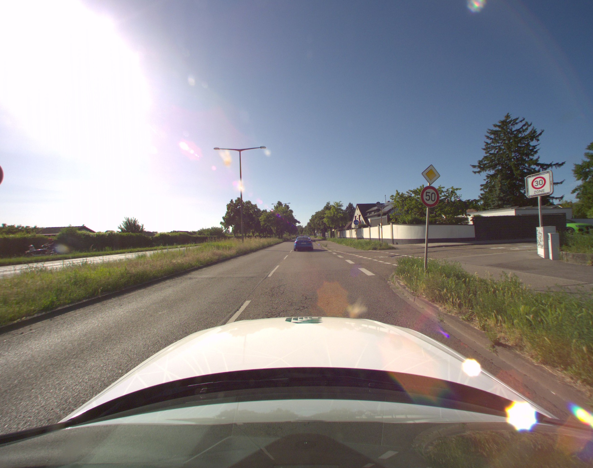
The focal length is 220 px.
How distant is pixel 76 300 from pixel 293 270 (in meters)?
6.31

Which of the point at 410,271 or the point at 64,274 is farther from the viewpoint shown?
the point at 64,274

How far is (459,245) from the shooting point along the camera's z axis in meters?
16.4

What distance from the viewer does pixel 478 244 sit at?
1649cm

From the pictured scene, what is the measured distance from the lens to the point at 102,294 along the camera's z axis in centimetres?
564

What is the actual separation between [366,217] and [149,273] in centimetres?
4546

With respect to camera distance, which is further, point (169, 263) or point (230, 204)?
point (230, 204)

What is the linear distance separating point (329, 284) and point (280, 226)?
52401mm

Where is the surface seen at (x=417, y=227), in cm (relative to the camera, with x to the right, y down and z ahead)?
(1014, -49, 1923)

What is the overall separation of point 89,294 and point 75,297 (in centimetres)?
33

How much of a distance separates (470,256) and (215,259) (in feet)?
43.6

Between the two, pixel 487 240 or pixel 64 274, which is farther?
pixel 487 240

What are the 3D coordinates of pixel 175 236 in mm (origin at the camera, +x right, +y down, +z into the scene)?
(-26955, 865, 47754)

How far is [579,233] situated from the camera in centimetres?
749

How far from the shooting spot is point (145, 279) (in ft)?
24.2

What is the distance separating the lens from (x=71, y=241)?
26602 mm

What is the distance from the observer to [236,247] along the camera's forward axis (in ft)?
60.0

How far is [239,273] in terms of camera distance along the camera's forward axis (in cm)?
880

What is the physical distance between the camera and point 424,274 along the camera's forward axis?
205 inches

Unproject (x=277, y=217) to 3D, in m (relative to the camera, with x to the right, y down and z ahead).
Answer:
(-6.04, -3.87, 57.64)

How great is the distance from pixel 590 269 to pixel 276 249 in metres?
21.3

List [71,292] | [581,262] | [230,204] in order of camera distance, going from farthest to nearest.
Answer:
[230,204] → [581,262] → [71,292]

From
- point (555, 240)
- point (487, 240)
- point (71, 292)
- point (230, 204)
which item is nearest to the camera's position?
point (71, 292)
